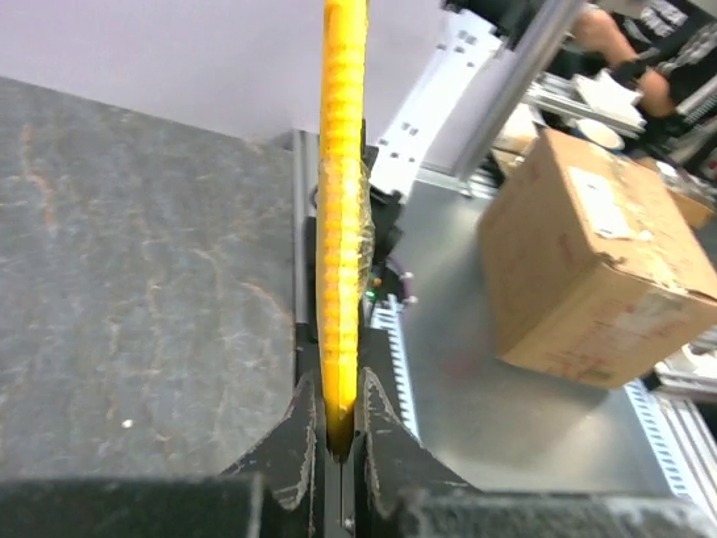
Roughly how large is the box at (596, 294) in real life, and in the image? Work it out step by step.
Physical span ≈ 31.0 cm
Edges: (520, 167), (642, 372)
Apparent span = √((642 − 520)² + (372 − 167)²) = 239 px
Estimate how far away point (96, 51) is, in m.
0.675
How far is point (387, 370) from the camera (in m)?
0.581
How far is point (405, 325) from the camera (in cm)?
63.6
